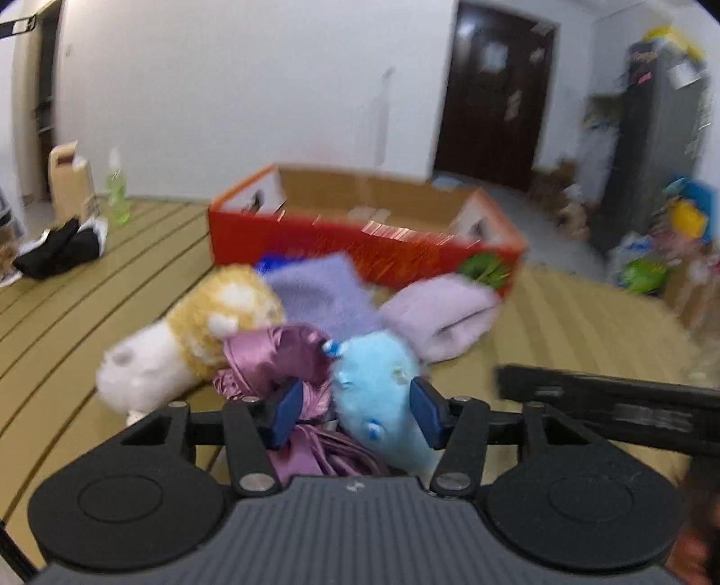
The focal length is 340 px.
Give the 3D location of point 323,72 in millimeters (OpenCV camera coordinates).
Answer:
(-151, -1027, 1250)

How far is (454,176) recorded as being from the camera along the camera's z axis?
344.1 cm

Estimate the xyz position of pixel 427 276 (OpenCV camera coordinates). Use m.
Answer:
(0.070, -0.025, 0.329)

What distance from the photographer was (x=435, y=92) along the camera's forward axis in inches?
47.90

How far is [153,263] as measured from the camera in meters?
0.347

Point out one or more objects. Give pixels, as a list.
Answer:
- tabletop [67, 323]

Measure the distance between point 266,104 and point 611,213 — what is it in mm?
2375

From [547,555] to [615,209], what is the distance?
265.6cm

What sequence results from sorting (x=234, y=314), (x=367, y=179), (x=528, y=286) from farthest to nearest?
1. (x=367, y=179)
2. (x=528, y=286)
3. (x=234, y=314)

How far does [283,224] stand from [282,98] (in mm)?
1386

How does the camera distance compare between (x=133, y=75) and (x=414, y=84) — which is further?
(x=133, y=75)

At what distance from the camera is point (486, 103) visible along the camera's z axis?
2.919m

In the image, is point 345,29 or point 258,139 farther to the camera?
point 258,139

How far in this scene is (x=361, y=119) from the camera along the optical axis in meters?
1.345

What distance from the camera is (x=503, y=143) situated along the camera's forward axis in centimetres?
310.1

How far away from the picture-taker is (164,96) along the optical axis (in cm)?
141.3

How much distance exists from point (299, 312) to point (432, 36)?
4.783 ft

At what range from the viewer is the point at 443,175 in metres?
3.475
